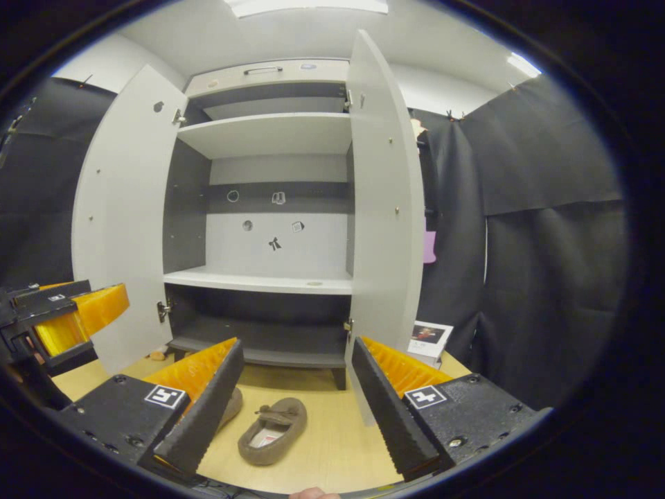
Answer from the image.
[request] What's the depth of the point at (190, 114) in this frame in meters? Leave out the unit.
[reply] 0.446
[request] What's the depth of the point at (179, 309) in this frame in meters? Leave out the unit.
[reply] 0.501
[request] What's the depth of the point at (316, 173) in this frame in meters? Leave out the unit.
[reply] 0.717
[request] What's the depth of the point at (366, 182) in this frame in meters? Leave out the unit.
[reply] 0.376
